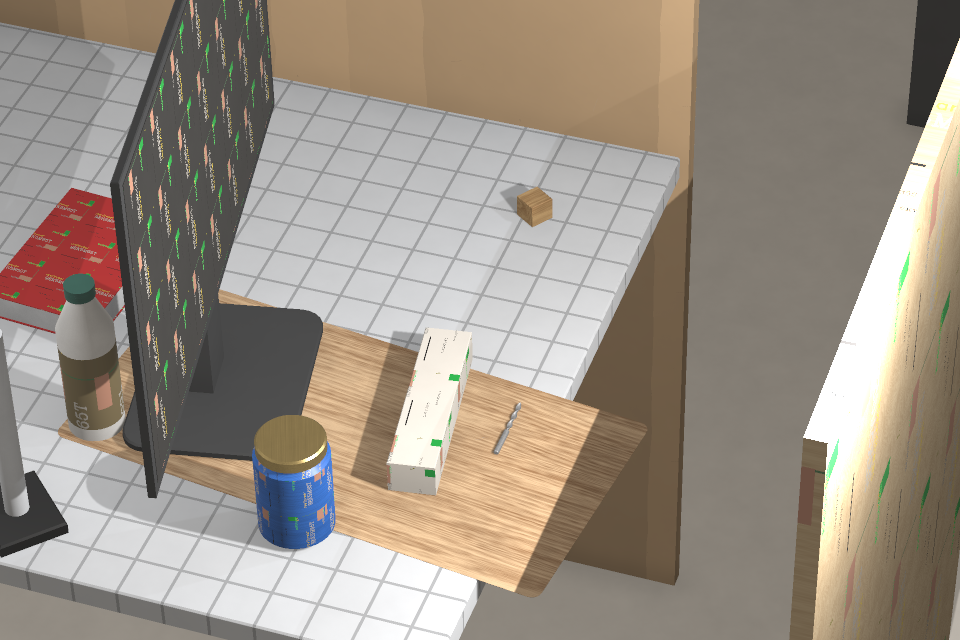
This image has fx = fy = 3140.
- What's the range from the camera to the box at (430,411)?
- The camera is 3.05 m from the box at (430,411).
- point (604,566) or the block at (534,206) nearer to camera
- The block at (534,206) is nearer the lens.
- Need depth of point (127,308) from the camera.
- It's about 2.69 m away.
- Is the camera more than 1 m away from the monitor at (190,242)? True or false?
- True.
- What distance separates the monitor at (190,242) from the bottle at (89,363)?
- Straight line: 0.19 m.
